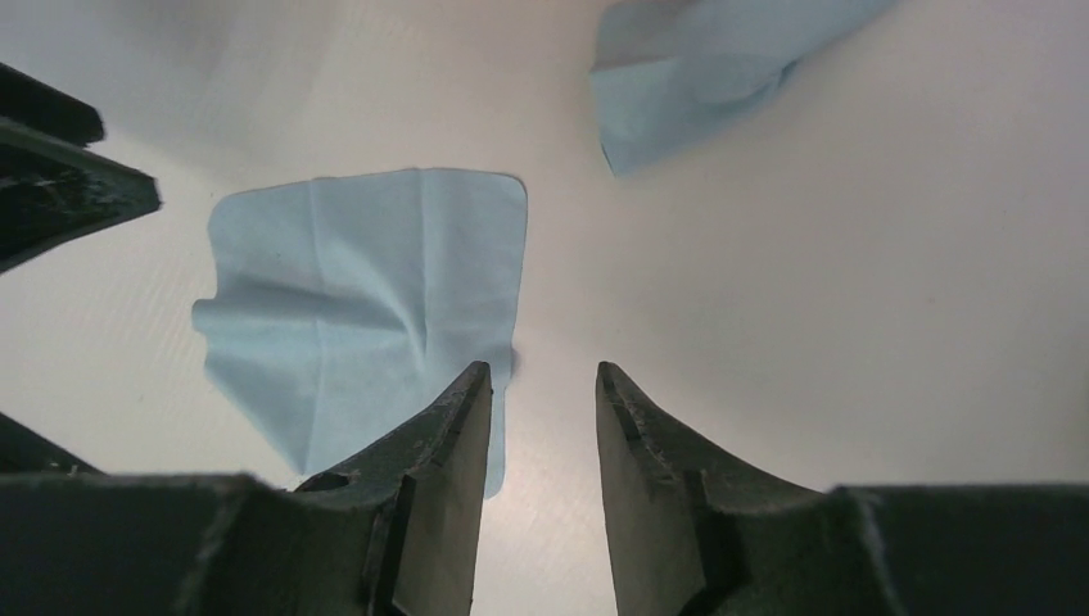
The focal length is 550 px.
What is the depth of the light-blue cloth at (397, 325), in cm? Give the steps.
True size: about 13.7 cm
Endpoints: (194, 306), (511, 336)
Size in pixels = sqrt((511 - 194)^2 + (336 - 306)^2) = 318 px
Depth = focal length * true size / size in pixels = 550 * 13.7 / 318 = 23.7 cm
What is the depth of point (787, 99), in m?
0.200
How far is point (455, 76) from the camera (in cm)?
21.4
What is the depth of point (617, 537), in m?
0.102
